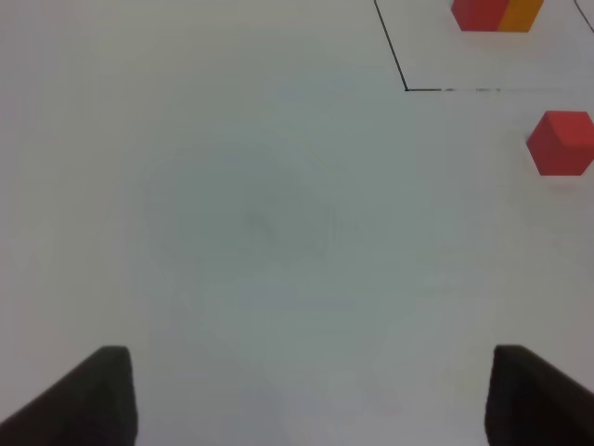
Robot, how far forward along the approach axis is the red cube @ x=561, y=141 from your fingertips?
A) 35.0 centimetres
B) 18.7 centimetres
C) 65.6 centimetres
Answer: A) 35.0 centimetres
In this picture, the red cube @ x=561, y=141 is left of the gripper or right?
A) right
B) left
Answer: A) right
